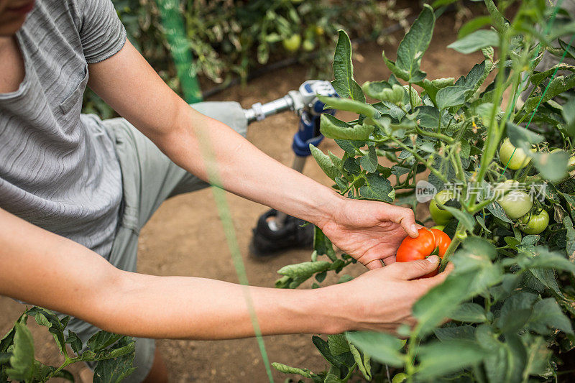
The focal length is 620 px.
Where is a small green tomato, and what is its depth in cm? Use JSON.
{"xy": [513, 199], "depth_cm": 82.7}
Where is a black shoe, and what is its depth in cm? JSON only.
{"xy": [279, 236], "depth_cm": 164.2}
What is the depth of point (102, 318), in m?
0.85
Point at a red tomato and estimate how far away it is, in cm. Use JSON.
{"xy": [423, 246], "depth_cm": 87.8}
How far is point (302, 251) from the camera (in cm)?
175.0
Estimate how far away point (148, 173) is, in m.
1.27
